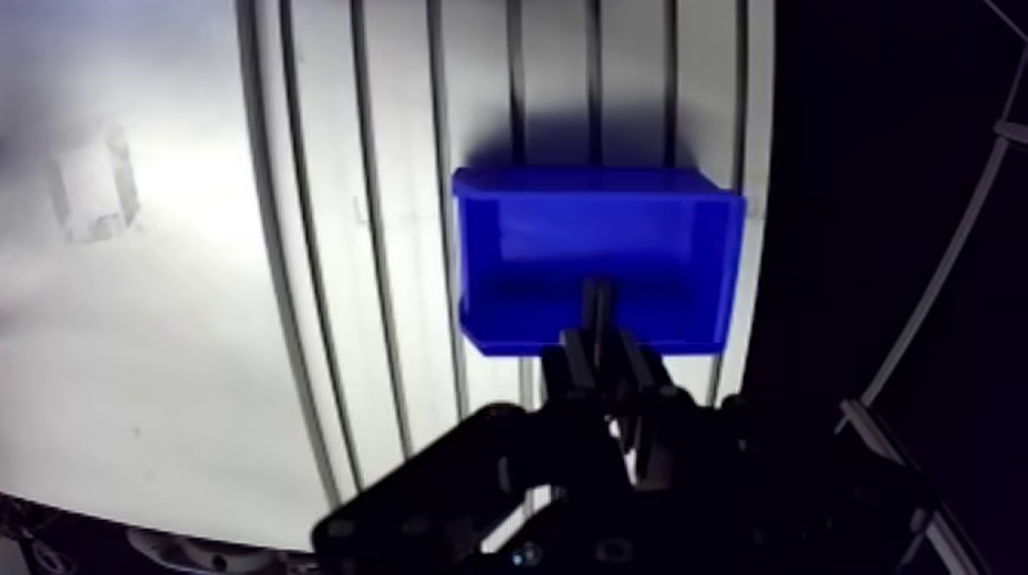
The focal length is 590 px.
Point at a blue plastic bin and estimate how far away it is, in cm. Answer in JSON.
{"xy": [637, 228], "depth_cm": 39.1}
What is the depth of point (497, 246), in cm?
39.7
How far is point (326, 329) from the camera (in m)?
0.441
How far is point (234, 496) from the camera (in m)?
0.500
